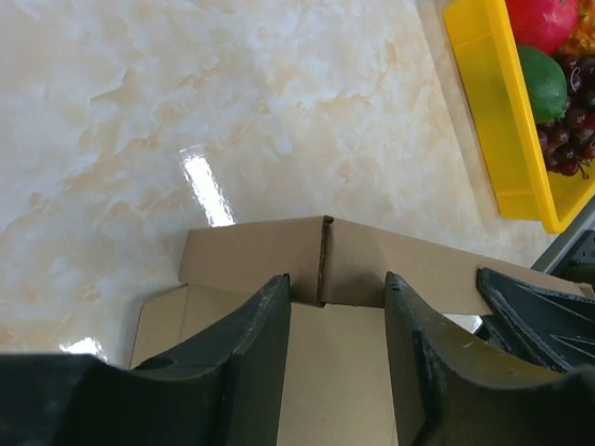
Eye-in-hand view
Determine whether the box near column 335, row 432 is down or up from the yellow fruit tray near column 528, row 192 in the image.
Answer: down
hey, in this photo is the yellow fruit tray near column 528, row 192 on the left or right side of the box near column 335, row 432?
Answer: right
